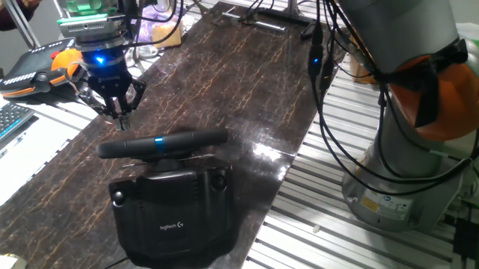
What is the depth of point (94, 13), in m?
0.604
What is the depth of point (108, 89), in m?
0.683
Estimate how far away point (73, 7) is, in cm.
58.5
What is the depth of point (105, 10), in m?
0.614
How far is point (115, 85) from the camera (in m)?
0.674
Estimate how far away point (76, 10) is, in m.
0.589
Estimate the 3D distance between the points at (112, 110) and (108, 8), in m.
0.199
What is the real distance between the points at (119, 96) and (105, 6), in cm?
17.2
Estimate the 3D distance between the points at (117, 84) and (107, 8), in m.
0.140
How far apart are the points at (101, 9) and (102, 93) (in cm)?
16.0
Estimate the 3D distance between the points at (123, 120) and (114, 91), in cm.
6.5
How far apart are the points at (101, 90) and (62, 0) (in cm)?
16.9
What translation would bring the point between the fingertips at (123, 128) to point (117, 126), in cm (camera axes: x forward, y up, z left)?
-1.5, 0.4, 0.6
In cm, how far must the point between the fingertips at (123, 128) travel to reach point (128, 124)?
2.0
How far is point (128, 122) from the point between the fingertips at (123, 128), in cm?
2.4
